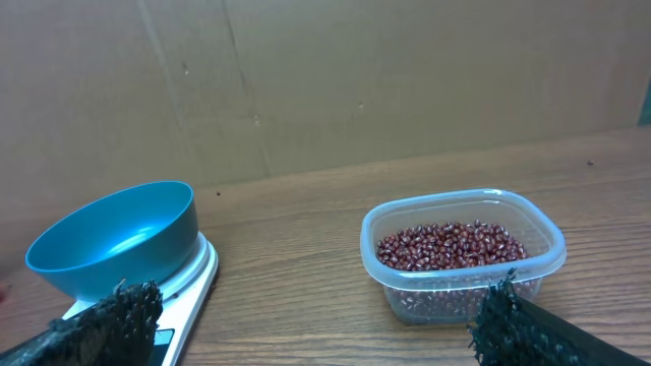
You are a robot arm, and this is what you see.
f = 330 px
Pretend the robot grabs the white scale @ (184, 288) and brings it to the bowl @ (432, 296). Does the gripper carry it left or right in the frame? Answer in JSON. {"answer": "right"}
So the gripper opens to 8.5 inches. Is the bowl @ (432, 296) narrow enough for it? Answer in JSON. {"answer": true}
